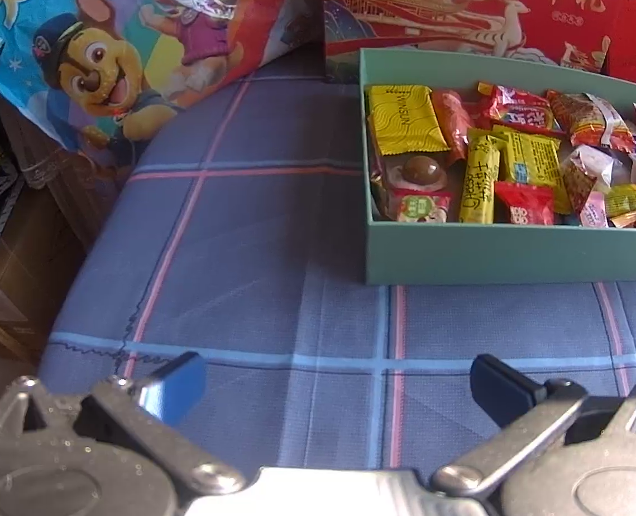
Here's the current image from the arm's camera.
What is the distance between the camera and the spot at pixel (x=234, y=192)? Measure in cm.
Around 32.7 cm.
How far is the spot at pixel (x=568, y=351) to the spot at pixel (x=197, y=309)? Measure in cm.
Around 23.9 cm.
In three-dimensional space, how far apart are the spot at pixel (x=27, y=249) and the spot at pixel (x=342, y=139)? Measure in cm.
Around 58.0 cm.
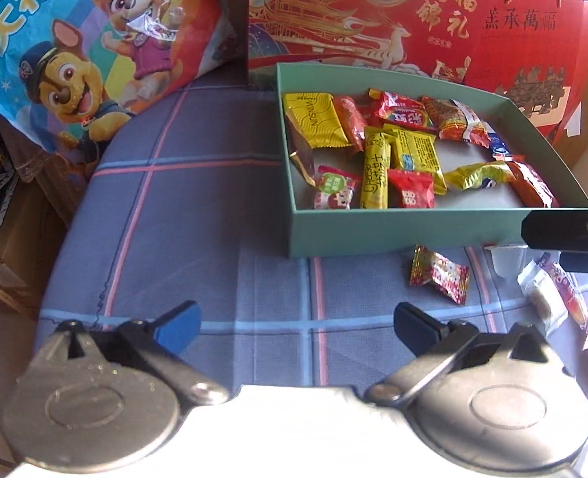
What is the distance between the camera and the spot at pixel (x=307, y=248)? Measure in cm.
Around 22.6 cm.
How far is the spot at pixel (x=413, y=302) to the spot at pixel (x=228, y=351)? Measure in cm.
Around 14.5 cm.
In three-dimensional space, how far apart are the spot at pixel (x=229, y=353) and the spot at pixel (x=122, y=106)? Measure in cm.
Around 33.4 cm.
